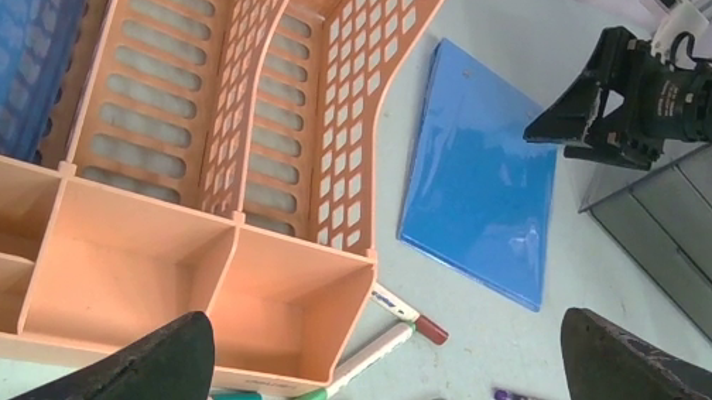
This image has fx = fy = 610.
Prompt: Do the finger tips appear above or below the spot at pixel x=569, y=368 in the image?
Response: Above

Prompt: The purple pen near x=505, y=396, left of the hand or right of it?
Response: Right

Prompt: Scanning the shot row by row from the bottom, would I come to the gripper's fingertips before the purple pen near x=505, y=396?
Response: No

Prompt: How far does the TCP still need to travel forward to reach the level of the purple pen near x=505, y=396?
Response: Approximately 0.133 m

